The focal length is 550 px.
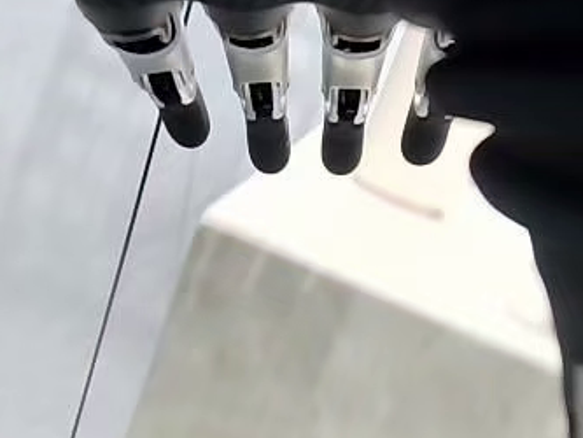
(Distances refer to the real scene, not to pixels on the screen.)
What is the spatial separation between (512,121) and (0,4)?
30.70 inches

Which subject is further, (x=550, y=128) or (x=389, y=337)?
(x=389, y=337)

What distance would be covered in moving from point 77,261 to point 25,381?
0.202 metres

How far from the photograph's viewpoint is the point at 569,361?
62mm

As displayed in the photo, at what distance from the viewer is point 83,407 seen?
0.794 metres

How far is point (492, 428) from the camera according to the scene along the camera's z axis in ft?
0.811

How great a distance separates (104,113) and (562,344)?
2.334 feet

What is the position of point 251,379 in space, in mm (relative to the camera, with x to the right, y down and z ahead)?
(-19, 77, 257)

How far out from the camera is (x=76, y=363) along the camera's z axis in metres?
0.780

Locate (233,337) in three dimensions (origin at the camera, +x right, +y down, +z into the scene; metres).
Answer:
(-0.026, 0.056, 0.253)

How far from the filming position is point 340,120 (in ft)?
0.548

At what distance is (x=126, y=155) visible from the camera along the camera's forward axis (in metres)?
0.714

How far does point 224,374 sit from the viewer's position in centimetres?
25.7

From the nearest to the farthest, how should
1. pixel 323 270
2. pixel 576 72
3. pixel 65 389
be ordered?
pixel 576 72 → pixel 323 270 → pixel 65 389

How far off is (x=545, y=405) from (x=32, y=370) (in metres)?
0.742

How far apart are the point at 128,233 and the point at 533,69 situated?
724mm

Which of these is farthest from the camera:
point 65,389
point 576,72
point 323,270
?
point 65,389

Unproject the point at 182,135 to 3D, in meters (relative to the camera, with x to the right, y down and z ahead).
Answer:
(-0.034, -0.026, 0.176)

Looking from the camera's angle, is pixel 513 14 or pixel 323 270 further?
pixel 323 270

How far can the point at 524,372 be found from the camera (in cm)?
24.0

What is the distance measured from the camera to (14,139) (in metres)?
0.726

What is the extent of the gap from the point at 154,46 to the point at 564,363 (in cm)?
10.9

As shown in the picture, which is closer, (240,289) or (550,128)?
(550,128)
